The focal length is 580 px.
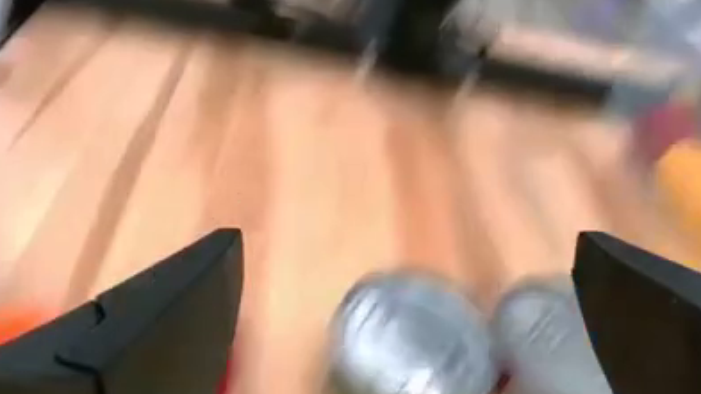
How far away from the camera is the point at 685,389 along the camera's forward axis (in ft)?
0.255

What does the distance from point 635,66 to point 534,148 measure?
143 mm

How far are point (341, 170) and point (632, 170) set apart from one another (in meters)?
0.298

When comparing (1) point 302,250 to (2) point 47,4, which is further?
(2) point 47,4

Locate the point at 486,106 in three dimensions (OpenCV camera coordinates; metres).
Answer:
(0.138, -0.093, 0.586)

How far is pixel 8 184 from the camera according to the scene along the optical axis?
360 millimetres

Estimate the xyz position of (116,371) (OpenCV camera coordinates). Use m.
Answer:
(-0.025, 0.019, 0.064)

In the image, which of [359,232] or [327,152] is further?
[327,152]

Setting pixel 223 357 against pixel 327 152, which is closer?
pixel 223 357

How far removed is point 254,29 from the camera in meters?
0.565

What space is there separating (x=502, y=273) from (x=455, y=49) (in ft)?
0.928

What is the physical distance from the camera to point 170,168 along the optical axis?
406mm

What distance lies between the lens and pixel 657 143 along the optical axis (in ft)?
1.779

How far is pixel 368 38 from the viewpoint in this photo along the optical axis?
1.909ft

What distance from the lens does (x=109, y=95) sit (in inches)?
17.89

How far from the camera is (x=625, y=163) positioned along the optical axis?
1.855 feet

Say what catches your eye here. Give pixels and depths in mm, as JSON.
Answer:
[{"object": "tins", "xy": [398, 341], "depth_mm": 302}]

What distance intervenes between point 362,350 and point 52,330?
0.235 m
